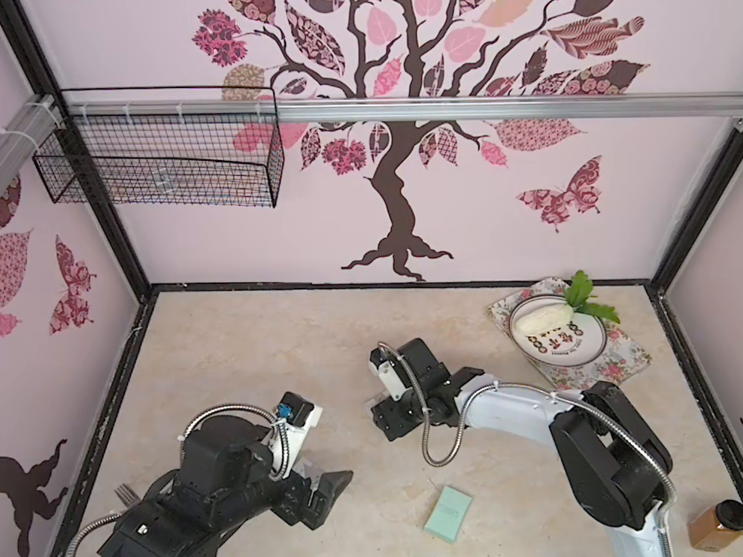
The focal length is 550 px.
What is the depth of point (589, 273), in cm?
117.0
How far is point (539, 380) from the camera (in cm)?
107.0
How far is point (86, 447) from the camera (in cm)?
103.1
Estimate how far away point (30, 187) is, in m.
0.86
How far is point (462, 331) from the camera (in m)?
1.15
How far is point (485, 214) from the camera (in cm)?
116.1
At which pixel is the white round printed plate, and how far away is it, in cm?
(586, 334), 113.1 cm
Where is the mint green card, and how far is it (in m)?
(452, 506), 0.885 m
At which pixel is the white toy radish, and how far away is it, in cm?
(580, 289), 116.5 cm
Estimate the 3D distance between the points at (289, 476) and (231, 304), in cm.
66.3
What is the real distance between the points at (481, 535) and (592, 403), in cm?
37.8
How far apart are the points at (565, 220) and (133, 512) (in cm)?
99.9
